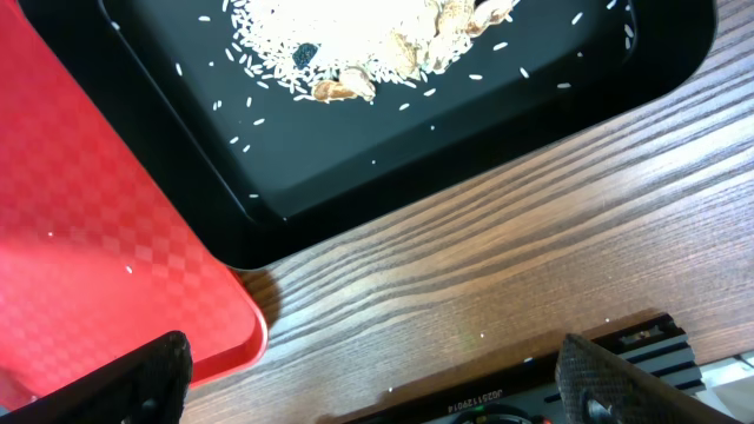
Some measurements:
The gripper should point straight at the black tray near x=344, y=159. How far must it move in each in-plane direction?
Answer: 1.9 cm to the left, 0.3 cm up
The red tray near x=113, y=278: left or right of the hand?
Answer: left
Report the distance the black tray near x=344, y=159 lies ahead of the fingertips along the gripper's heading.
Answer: 15.4 cm
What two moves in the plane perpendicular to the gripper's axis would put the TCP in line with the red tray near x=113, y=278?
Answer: 20.1 cm to the left, 9.7 cm down
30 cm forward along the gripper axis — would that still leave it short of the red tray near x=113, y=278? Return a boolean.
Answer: false
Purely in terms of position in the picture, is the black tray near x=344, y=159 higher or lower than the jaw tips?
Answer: higher
